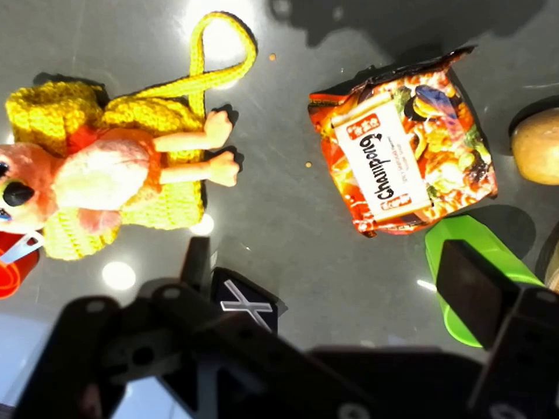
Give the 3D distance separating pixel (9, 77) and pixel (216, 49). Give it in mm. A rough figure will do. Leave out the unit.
205
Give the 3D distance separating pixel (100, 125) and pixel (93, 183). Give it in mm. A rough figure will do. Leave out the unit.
69
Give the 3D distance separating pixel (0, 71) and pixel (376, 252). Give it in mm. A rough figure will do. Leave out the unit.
428
